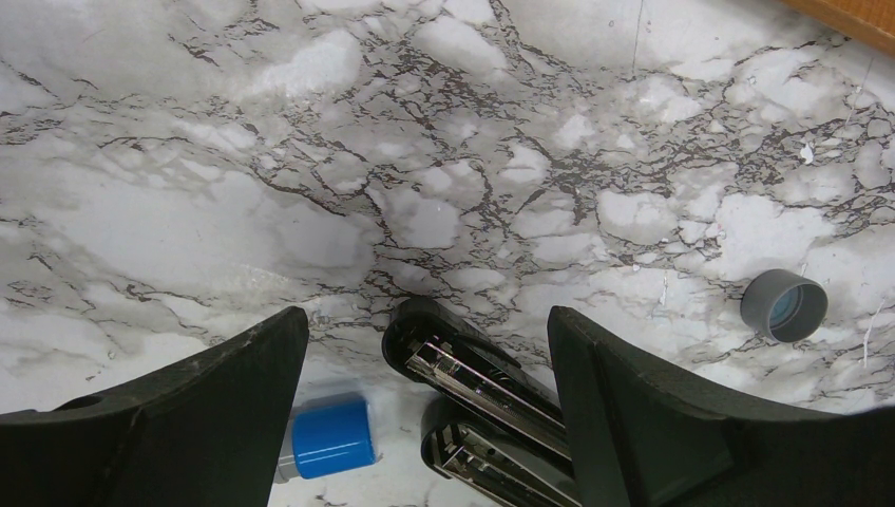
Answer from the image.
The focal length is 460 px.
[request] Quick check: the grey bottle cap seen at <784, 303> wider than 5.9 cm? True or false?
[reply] false
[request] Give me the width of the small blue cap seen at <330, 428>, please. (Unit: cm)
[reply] About 3.1 cm across.
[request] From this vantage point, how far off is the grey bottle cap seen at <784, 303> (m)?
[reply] Maybe 0.224 m.
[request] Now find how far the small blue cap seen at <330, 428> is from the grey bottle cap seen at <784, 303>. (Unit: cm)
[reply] approx 22.3 cm
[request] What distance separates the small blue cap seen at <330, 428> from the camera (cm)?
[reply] About 18.8 cm.
